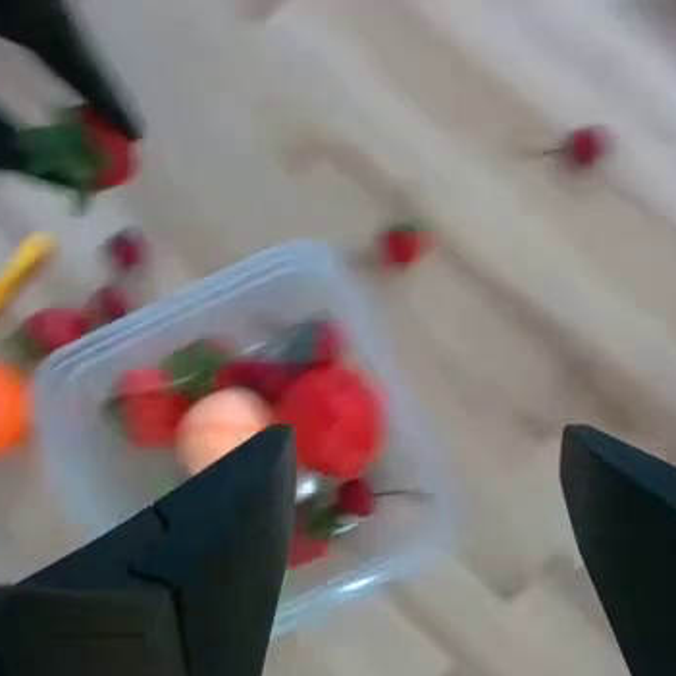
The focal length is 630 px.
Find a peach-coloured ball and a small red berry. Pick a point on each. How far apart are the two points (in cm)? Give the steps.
Peach-coloured ball: at (228, 415), depth ≈ 32.1 cm
Small red berry: at (357, 499), depth ≈ 34.1 cm
Gap in the image plane ≈ 8.1 cm
Depth gap = 34.1 − 32.1 = 2.0 cm
Total distance = √(gap in the image plane² + depth gap²) = √(8.1² + 2.0²) = 8.3 cm
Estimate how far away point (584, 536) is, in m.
0.099
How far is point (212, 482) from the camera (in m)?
0.080
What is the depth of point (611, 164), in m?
0.389
